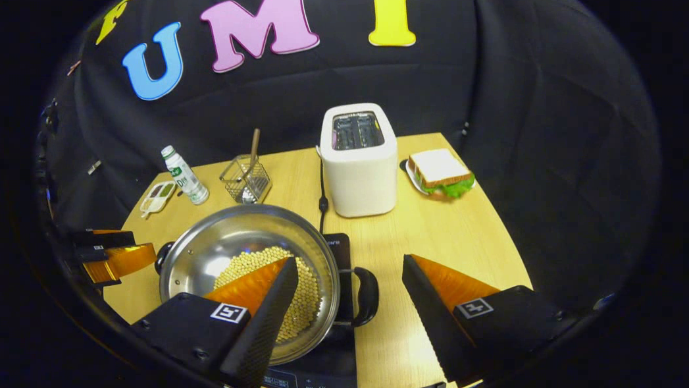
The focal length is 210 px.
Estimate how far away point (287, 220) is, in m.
0.265
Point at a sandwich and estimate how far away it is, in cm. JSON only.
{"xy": [443, 176], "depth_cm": 38.1}
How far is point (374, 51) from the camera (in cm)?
56.6
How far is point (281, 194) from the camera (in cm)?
49.2
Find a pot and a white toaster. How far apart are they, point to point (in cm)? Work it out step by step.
Pot: at (245, 228), depth ≈ 30.2 cm
White toaster: at (359, 153), depth ≈ 31.1 cm
Gap across the image ≈ 22.9 cm
Depth gap = 31.1 - 30.2 = 0.9 cm
Straight-line distance = √(gap across the image² + depth gap²) = √(22.9² + 0.9²) = 22.9 cm
